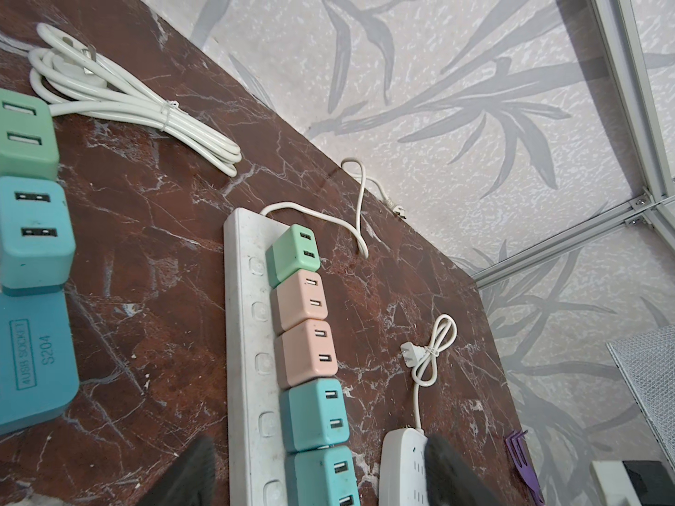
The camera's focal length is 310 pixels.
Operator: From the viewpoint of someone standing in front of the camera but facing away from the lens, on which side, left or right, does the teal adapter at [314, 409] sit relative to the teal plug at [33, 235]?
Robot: right
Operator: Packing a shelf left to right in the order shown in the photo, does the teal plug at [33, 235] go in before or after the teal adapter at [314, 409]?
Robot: before
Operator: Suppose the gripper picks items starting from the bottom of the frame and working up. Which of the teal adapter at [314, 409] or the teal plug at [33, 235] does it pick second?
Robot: the teal plug
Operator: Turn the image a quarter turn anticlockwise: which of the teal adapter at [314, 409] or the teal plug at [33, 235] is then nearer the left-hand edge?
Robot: the teal plug
